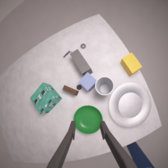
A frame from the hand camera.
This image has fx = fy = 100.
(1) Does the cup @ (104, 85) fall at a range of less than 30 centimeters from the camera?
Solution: No.
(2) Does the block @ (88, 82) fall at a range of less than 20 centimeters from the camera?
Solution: No.
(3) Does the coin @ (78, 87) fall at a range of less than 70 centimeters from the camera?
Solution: Yes.
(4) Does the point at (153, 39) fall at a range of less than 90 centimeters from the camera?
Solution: No.
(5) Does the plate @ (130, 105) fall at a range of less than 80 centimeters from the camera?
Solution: Yes.
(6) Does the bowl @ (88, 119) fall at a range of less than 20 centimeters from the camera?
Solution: No.
